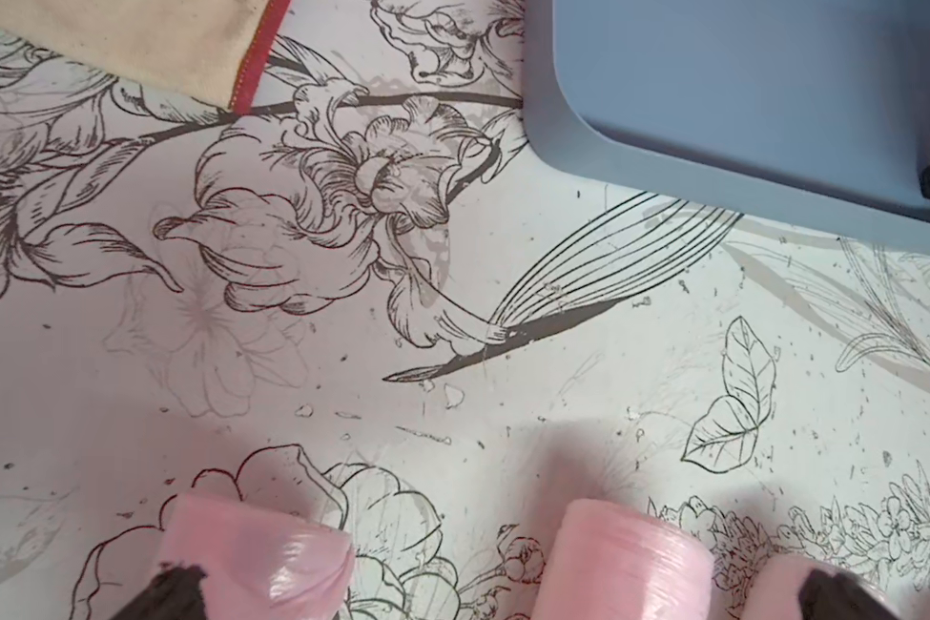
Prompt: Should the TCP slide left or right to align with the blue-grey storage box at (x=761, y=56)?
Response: Right

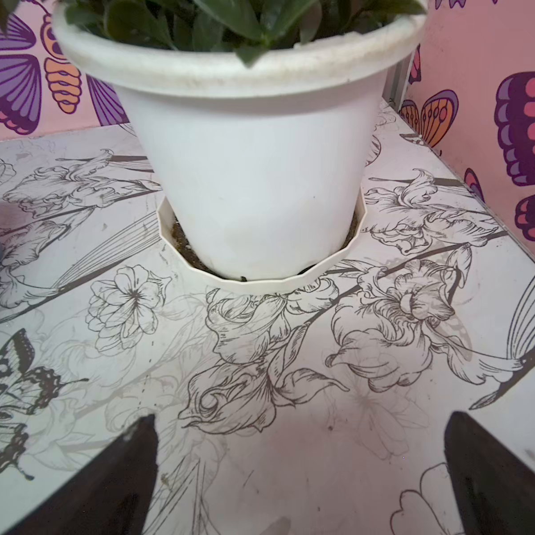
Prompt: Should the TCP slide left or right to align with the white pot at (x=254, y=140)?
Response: Left

